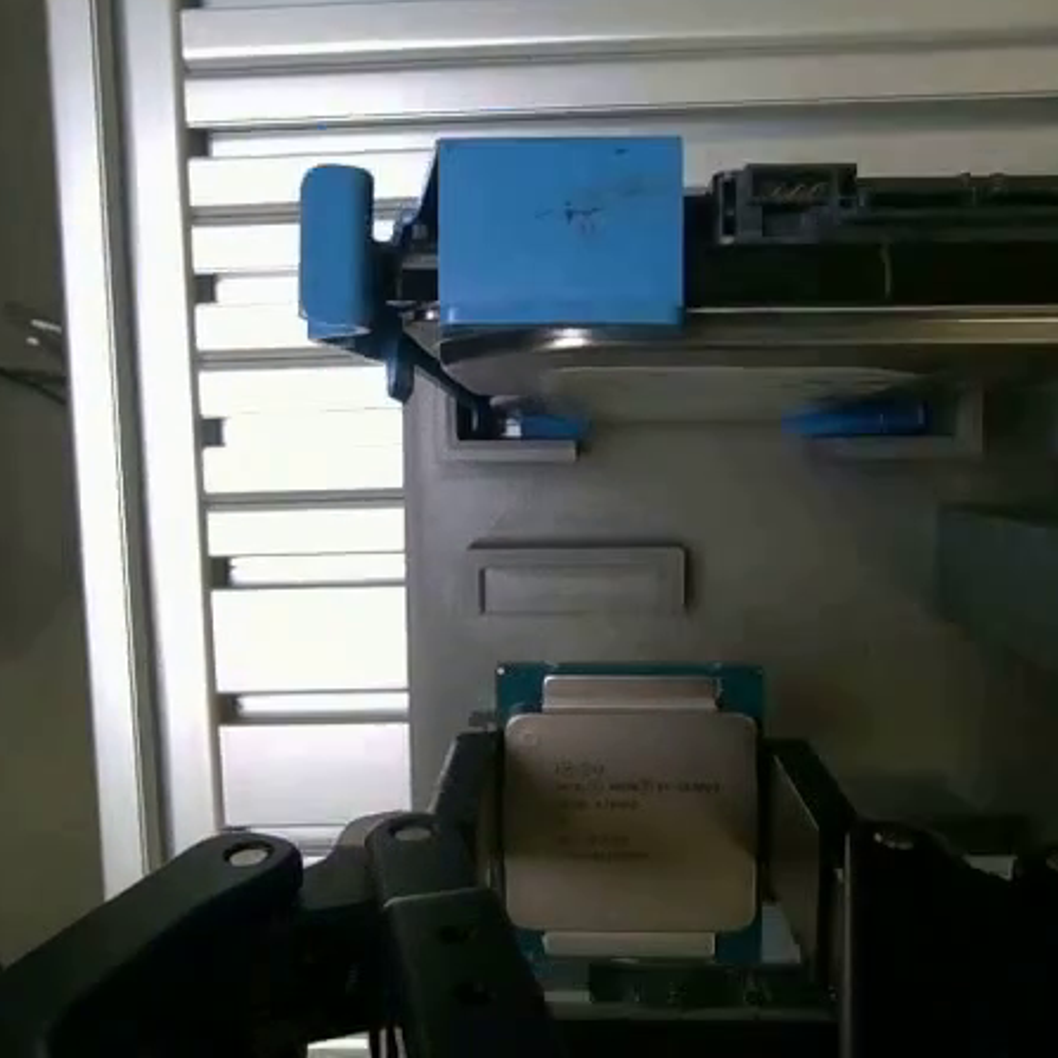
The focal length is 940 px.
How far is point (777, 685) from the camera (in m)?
0.255
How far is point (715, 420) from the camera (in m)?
0.247
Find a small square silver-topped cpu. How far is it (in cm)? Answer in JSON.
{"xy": [630, 808], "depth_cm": 14.6}
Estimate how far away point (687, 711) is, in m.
0.148
